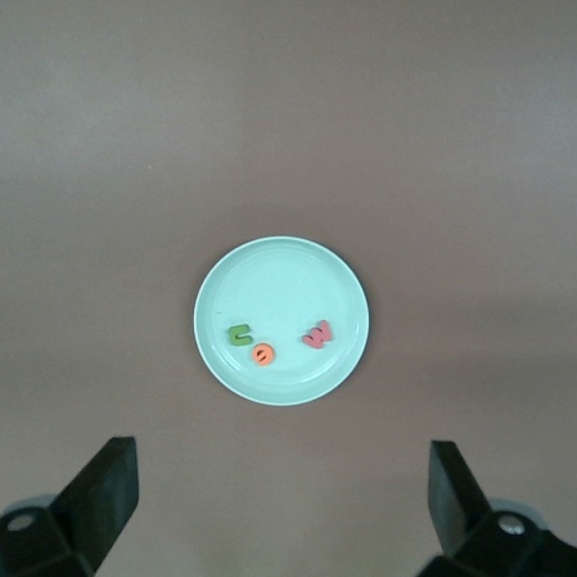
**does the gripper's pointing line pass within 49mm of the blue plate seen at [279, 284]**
Yes

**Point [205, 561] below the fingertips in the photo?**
Yes

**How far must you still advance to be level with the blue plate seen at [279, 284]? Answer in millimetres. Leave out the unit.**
417

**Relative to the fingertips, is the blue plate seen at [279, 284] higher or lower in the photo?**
Higher

